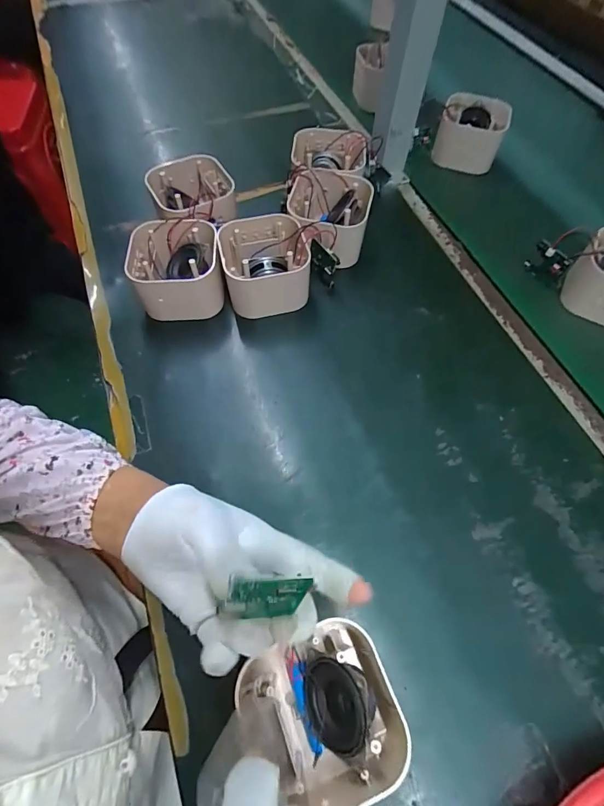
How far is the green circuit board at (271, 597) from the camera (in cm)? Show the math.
Opposite edges: (228, 589), (312, 588)
Real span ≈ 4.4 cm
Span in pixels = √((312 − 228)² + (589 − 588)²) = 84 px
Focal length ≈ 400 px
Depth = focal length × real span ÷ span in pixels = 400 × 4.4 ÷ 84 = 21.0 cm
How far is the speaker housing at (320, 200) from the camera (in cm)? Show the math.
Opposite edges: (339, 170), (339, 268)
Real span ≈ 11.4 cm
Span in pixels = 268 − 170 = 98 px
Depth = focal length × real span ÷ span in pixels = 400 × 11.4 ÷ 98 = 46.5 cm
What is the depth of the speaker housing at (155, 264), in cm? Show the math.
Opposite edges: (173, 220), (173, 322)
Real span ≈ 11.0 cm
Span in pixels = 322 − 220 = 102 px
Depth = focal length × real span ÷ span in pixels = 400 × 11.0 ÷ 102 = 43.1 cm
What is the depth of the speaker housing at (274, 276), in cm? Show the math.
Opposite edges: (263, 215), (263, 318)
Real span ≈ 11.2 cm
Span in pixels = 318 − 215 = 103 px
Depth = focal length × real span ÷ span in pixels = 400 × 11.2 ÷ 103 = 43.5 cm
